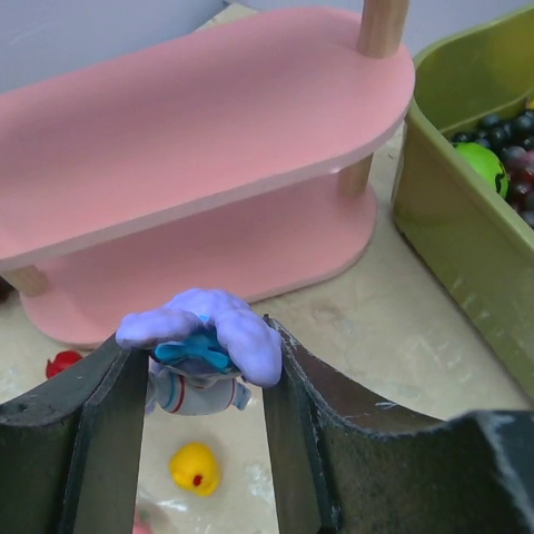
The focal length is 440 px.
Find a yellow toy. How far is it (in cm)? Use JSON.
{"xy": [194, 466], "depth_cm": 33.7}
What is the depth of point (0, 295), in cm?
49.2
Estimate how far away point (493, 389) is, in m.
0.377
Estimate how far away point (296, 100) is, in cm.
31.3
